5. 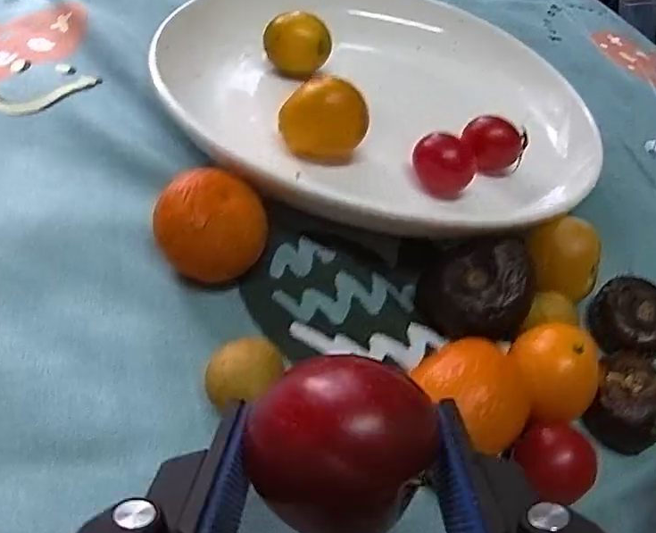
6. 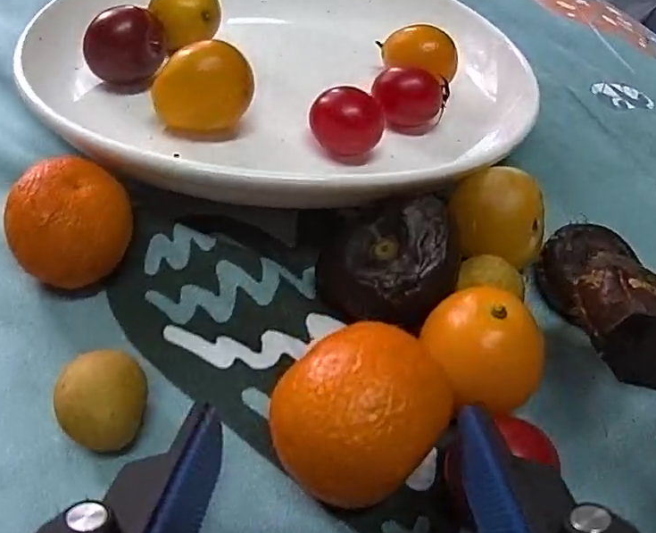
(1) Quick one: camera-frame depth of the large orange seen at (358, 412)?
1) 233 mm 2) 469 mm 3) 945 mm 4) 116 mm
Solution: 4)
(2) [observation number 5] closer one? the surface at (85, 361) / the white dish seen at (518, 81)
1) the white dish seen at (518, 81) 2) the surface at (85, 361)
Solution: 2)
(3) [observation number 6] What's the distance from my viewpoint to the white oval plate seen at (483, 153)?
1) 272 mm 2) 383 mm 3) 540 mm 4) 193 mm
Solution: 4)
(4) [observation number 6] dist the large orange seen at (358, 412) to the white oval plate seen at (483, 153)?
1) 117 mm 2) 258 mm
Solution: 1)
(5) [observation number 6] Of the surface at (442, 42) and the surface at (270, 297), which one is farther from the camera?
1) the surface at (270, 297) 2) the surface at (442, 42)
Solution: 2)
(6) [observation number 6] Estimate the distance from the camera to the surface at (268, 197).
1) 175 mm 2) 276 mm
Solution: 1)
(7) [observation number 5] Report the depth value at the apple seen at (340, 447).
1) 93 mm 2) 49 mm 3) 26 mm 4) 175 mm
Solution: 1)
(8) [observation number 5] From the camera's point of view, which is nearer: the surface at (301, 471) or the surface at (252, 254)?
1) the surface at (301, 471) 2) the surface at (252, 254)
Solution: 1)
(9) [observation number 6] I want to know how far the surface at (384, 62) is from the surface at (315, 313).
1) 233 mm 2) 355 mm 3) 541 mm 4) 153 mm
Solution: 4)
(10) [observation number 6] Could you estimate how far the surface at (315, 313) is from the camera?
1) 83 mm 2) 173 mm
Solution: 2)
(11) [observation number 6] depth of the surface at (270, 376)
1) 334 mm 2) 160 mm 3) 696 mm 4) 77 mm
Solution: 2)
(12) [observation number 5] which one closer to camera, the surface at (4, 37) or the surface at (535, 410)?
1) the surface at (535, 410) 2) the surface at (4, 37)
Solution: 1)
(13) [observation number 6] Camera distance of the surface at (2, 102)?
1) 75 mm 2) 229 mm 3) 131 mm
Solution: 2)
